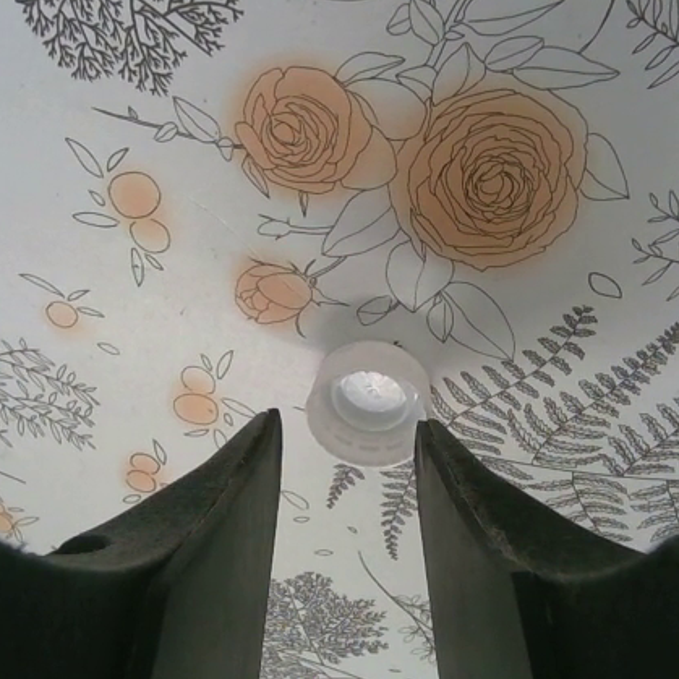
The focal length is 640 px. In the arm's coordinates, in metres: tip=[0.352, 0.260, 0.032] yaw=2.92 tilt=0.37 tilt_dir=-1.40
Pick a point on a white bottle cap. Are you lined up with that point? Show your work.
White bottle cap: at (368, 404)
Spot straight below the gripper: (356, 393)
Offset right in the image ≈ 0.003 m
Offset up in the image ≈ -0.002 m
Image right, in the arm's axes = (cos(yaw), sin(yaw)) = (cos(2.92), sin(2.92)) = (-0.976, 0.220)
Image up, in the arm's axes = (-sin(yaw), cos(yaw)) = (-0.220, -0.976)
Move = offset right × image right + offset up × image up = 0.003 × (-0.976, 0.220) + (-0.002) × (-0.220, -0.976) = (-0.002, 0.003) m
New position = tip + move = (0.352, 0.260) + (-0.002, 0.003) = (0.350, 0.263) m
Length of the move = √((-0.002)² + 0.003²) = 0.004 m
Lined up (within 0.02 m)? 0.004 < 0.02, so yes
